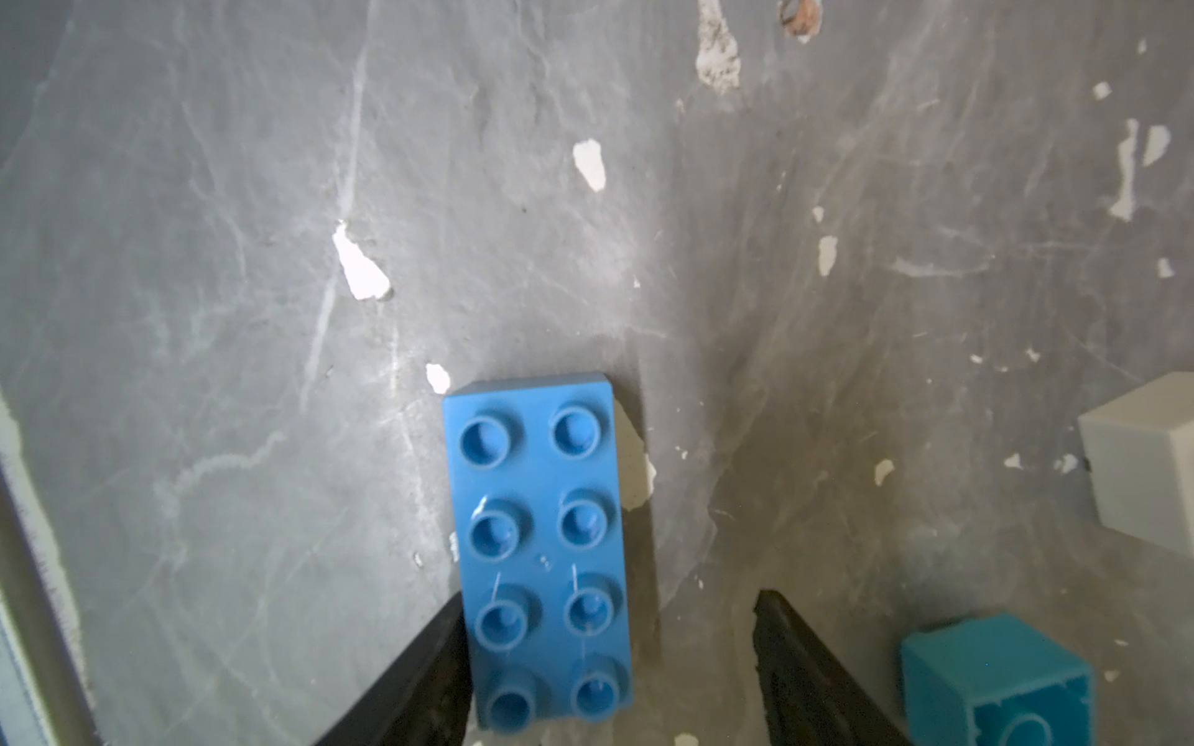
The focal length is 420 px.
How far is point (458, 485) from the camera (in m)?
0.080
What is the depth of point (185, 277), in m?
0.088
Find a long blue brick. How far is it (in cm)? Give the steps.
Position in the image: (539, 548)
Edge pixels: (458, 561), (624, 545)
Size in pixels = √((624 - 458)² + (561 - 545)²) = 167 px
Actual size ≈ 3.2 cm
Distance from the camera = focal length × actual size / size in pixels = 420 × 3.2 / 167 = 8.0 cm
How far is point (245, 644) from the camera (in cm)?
9.6
